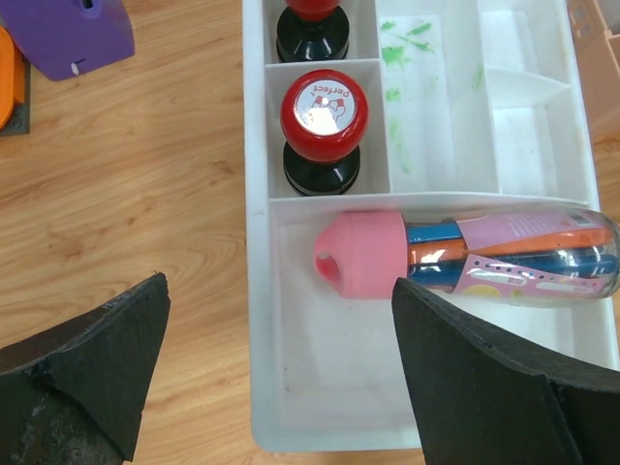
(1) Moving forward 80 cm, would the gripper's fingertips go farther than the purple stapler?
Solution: Yep.
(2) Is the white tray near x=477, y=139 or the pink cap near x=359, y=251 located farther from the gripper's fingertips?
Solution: The white tray.
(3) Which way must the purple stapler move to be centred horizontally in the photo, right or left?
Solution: Right.
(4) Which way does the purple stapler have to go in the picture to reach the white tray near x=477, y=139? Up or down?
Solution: Down.
